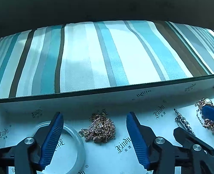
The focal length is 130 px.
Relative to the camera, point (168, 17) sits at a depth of 21.8 inches.
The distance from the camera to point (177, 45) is 10.0 inches.
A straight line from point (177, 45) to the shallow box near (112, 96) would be 8.4 inches long.
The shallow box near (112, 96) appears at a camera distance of 5.4 inches.
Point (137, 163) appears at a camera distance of 4.7 inches.
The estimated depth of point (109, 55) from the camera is 8.2 inches.
